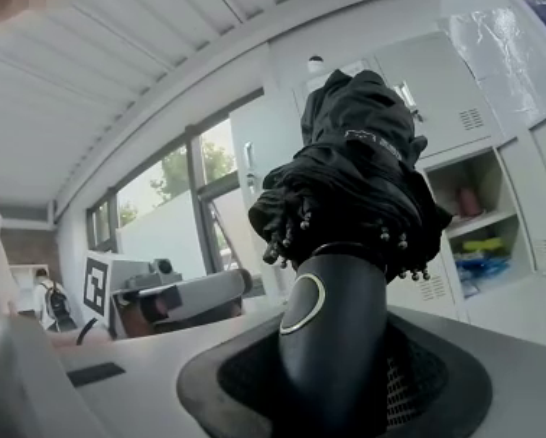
Prompt: Which is closer: the spot at pixel (210, 57), the open locker @ (486, 216)?
Response: The open locker @ (486, 216)

Prompt: What distance separates the open locker @ (486, 216) from the spot at pixel (285, 100)? Answer in metres.
Response: ~0.846 metres

Prompt: What's the distance to the spot at pixel (354, 276) from the camera position? Answer in metres.
Response: ~0.090 metres

Prompt: Estimate how far the spot at pixel (345, 70) lies from the spot at pixel (210, 57) in the physical scene. Answer in metres.
Response: ~1.307 metres

Prompt: What's the distance from my viewpoint to the spot at pixel (217, 129)? Answer in metres.
Response: ~1.902 metres

Prompt: How far would I have to move to get from the spot at pixel (280, 33) to the spot at pixel (217, 129) in a straight line? Answer in metres.
Response: ~0.954 metres

Prompt: From where this photo was taken, how far away is the spot at pixel (285, 100)? Answer in metres.
Response: ~0.751 metres

Prompt: What is the depth value of the spot at pixel (280, 33)? Answer in metres.
Response: ~1.297 metres

